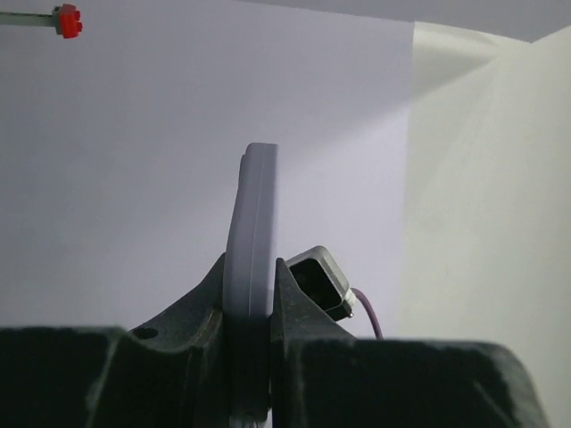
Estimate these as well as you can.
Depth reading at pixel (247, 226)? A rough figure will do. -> ~11 centimeters
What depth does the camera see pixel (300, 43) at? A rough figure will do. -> ~81 centimeters
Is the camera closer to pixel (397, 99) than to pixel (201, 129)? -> no
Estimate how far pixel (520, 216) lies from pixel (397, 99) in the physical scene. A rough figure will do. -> ~51 centimeters
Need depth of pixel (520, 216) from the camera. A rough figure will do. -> ~108 centimeters
